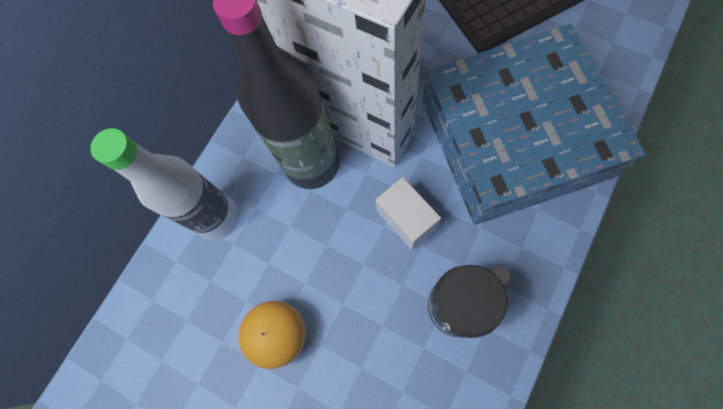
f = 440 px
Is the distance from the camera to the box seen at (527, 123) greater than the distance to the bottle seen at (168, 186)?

Yep

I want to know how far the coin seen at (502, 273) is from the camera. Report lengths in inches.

Around 21.1 in.

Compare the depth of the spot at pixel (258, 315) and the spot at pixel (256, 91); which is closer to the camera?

Going with the spot at pixel (256, 91).

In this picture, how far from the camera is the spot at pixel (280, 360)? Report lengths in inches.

Approximately 18.7 in.

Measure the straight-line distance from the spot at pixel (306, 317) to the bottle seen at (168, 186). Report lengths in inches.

I get 8.9 in.

